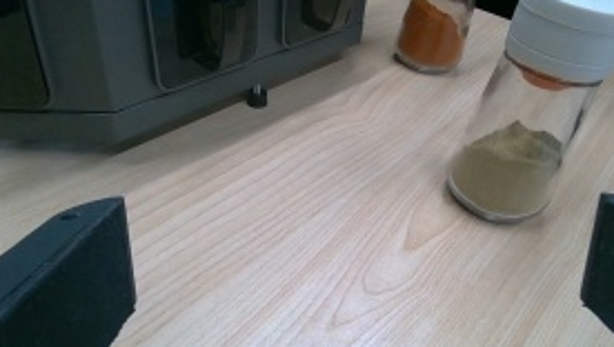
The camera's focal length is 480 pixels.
> I'd like the distance from the camera to the surface at (152, 38). Measure in cm. Just the number.
31.0
> I'd like the distance from the camera to the surface at (134, 232). Measure in cm. Just the number.
29.5
> I'd like the distance from the camera to the surface at (548, 292). Measure in cm. Just the number.
29.3
> I'd like the distance from the camera to the surface at (457, 292). Measure in cm. Just the number.
28.6
> I'd like the distance from the camera to the surface at (181, 32). Measure in cm. Just the number.
32.6
> I'd like the distance from the camera to the surface at (334, 18). Measure in cm. Just the number.
43.3
> what depth is the surface at (212, 163) at
Measure in cm. Just the number.
35.8
